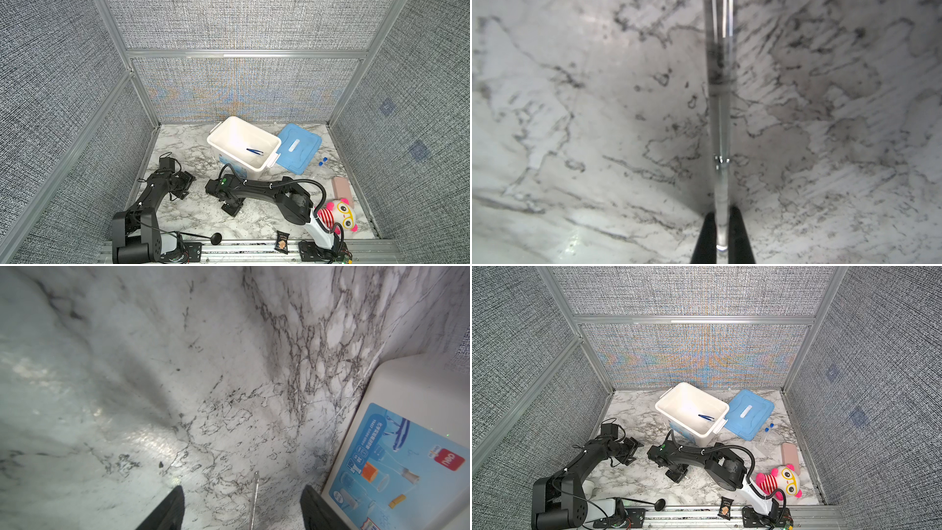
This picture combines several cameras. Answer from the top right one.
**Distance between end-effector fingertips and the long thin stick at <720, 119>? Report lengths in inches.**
2.1 inches

